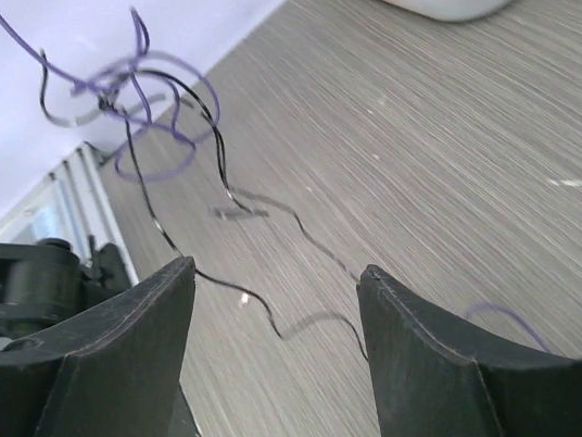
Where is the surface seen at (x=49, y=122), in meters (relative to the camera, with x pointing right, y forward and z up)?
(-0.343, 0.593, 0.137)

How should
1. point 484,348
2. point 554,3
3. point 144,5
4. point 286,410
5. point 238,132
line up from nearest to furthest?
point 484,348 → point 286,410 → point 554,3 → point 238,132 → point 144,5

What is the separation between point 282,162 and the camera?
1.510ft

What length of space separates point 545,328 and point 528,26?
0.279m

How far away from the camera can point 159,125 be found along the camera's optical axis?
1.906 ft

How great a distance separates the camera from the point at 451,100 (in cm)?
40.2

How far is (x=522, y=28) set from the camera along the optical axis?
40.0 cm

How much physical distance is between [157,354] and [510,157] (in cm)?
34.3

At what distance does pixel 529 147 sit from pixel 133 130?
507 millimetres

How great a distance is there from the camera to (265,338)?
387 mm

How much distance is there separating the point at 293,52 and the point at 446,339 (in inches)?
19.59

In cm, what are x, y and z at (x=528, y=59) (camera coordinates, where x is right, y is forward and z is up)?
(21.5, 38.6, 14.4)

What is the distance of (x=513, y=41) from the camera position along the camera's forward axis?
0.399 metres

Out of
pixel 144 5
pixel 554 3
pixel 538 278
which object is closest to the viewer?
pixel 538 278

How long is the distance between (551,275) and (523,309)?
1.24 inches

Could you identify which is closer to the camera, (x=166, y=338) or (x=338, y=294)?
(x=166, y=338)

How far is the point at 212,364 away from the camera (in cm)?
39.9

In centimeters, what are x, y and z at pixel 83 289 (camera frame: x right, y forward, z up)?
(-20.1, 40.5, -6.9)

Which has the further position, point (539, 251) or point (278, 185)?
point (278, 185)

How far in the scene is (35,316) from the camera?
341 mm

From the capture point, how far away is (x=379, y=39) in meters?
0.471

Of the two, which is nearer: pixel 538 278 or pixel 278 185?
pixel 538 278

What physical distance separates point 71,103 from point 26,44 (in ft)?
0.309
